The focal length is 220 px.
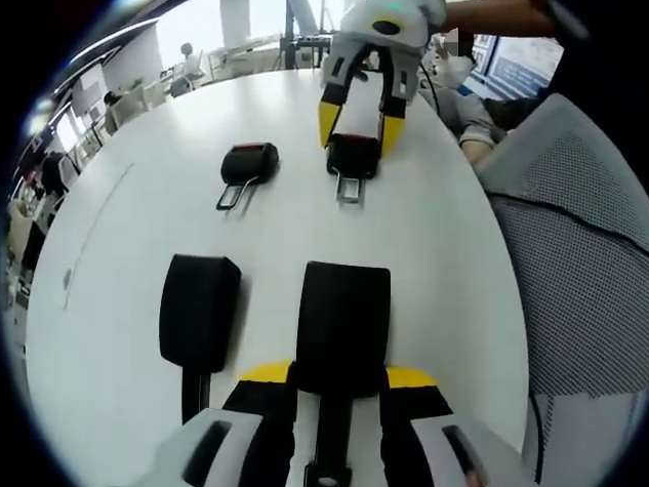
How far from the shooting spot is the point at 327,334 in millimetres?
98

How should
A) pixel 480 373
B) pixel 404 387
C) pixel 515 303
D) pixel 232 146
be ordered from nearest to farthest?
pixel 404 387 < pixel 480 373 < pixel 515 303 < pixel 232 146

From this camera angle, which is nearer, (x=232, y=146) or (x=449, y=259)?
(x=449, y=259)

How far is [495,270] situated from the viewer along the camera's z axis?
154 millimetres

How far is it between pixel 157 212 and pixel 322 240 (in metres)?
0.193

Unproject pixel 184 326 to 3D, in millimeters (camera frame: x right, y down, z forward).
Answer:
(-86, 48, 105)

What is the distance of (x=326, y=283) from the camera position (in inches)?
4.32

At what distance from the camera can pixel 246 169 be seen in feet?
0.604

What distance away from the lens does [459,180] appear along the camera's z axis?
0.214 meters

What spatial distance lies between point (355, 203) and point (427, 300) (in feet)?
0.335

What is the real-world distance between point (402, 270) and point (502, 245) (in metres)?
0.126

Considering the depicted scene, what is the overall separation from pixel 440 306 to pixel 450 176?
160 mm

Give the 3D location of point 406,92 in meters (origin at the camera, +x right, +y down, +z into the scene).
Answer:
(0.079, -0.154, 0.169)

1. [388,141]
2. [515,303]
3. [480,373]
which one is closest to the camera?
[480,373]

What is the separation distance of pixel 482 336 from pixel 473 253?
0.075 metres

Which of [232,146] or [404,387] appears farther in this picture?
[232,146]

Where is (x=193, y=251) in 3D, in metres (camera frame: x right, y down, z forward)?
(-0.114, 0.005, 0.164)

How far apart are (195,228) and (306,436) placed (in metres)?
0.192

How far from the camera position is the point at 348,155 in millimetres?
193

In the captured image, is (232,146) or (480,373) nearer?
(480,373)

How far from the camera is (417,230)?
0.175m

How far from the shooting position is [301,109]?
300 mm

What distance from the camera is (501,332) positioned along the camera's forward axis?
124 mm
